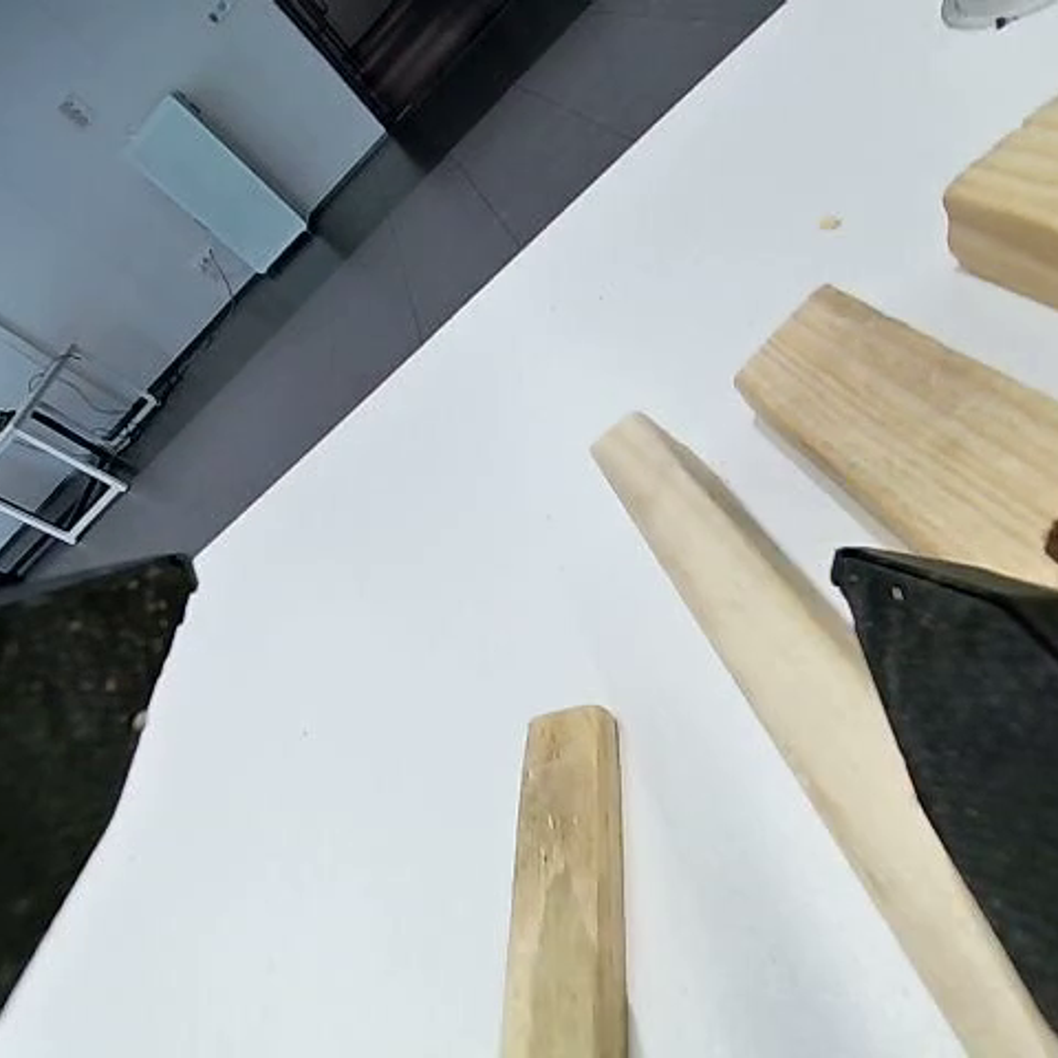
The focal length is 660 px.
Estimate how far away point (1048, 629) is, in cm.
6.0
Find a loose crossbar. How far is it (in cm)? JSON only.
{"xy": [569, 884], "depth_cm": 14.8}
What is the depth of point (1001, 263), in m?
0.164
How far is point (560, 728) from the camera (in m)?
0.173
